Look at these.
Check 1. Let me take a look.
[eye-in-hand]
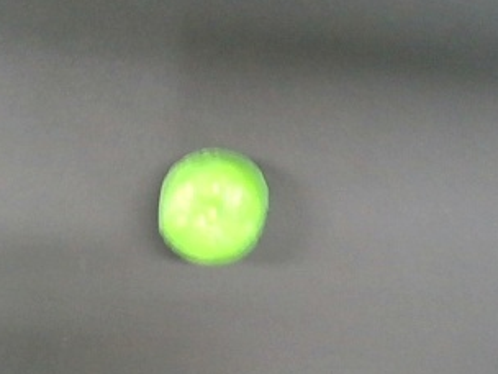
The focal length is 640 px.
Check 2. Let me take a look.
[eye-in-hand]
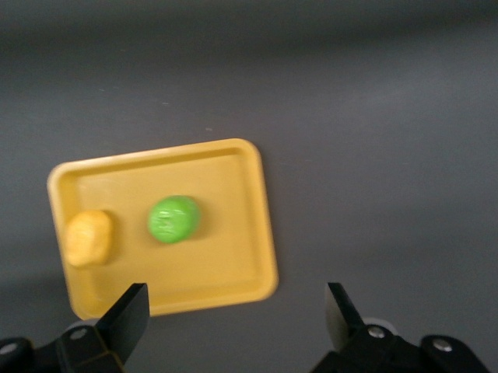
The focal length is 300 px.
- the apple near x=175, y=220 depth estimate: 43.8 cm
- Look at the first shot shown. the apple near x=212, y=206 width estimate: 6.9 cm
